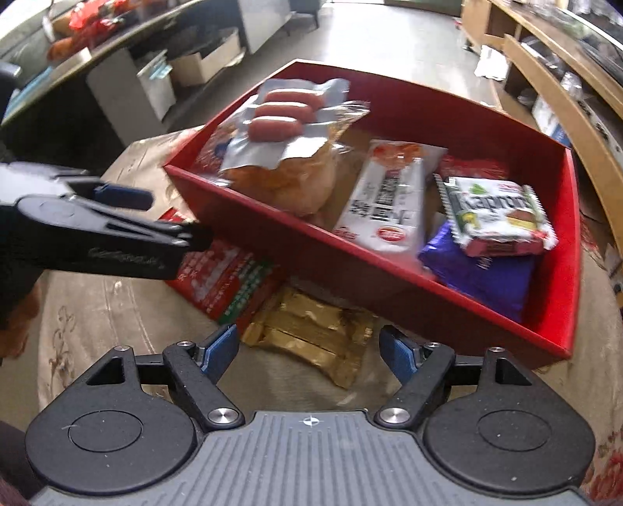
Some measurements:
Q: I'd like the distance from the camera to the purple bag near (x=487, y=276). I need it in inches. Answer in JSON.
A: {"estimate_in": 6.0}
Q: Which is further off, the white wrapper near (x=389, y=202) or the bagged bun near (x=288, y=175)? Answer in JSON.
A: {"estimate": "white wrapper"}
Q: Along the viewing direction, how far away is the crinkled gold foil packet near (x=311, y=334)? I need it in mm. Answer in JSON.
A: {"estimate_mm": 178}
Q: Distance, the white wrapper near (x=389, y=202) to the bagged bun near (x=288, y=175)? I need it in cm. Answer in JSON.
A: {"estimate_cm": 7.8}
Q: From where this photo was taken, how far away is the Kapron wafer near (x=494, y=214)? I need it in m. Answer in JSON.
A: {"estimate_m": 0.153}
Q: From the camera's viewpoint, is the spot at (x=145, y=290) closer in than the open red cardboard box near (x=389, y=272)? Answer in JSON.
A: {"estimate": false}
